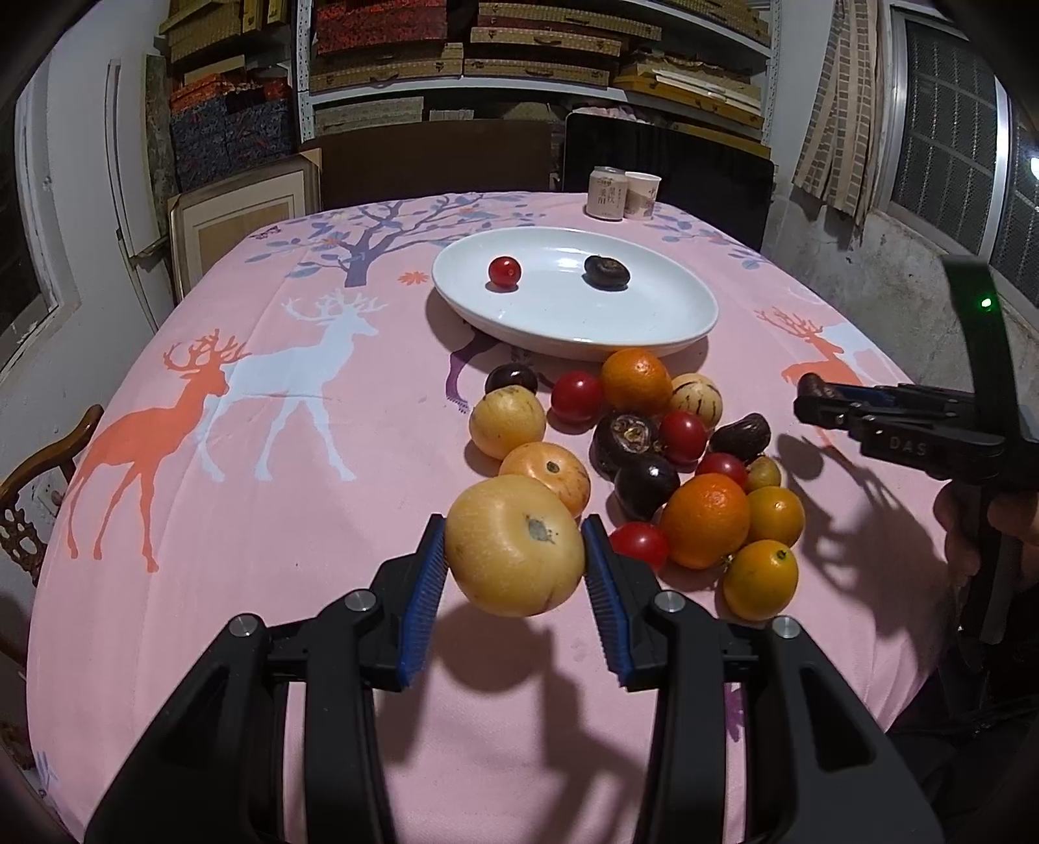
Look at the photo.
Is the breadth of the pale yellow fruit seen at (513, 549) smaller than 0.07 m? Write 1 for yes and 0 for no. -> 1
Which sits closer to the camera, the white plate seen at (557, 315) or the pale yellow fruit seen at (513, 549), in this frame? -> the pale yellow fruit
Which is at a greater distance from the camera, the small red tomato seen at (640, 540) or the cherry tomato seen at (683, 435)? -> the cherry tomato
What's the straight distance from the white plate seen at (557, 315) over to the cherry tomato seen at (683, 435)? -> about 0.16 m
